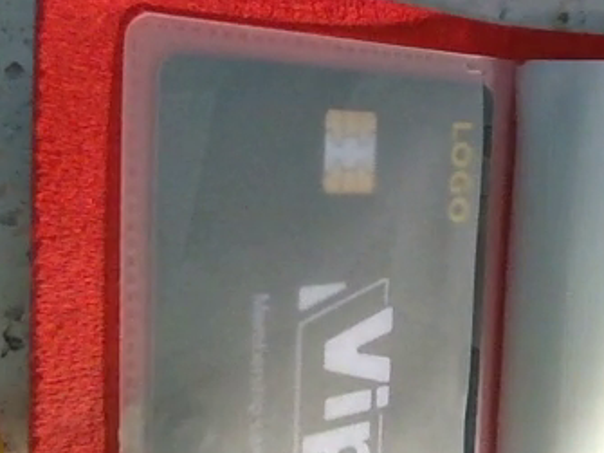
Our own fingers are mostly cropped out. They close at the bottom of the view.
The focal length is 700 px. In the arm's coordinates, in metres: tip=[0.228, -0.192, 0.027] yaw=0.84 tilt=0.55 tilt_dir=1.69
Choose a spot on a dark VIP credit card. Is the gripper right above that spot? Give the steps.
Dark VIP credit card: pixel (318, 217)
Going straight down, the gripper lands at: (328, 430)
Gap right in the picture ≈ -0.002 m
Gap up in the picture ≈ 0.031 m
Picture right, in the arm's axes = (cos(yaw), sin(yaw)) = (cos(0.84), sin(0.84)) = (0.667, 0.745)
Picture up, in the arm's axes = (-sin(yaw), cos(yaw)) = (-0.745, 0.667)
Move = gap right × picture right + gap up × picture up = -0.002 × (0.667, 0.745) + 0.031 × (-0.745, 0.667) = (-0.024, 0.019) m
Goal = tip + move = (0.228, -0.192) + (-0.024, 0.019) = (0.204, -0.173) m
Length of the move = √((-0.024)² + 0.019²) = 0.031 m
Lined up (within 0.02 m)? 0.031 ≥ 0.02, so no
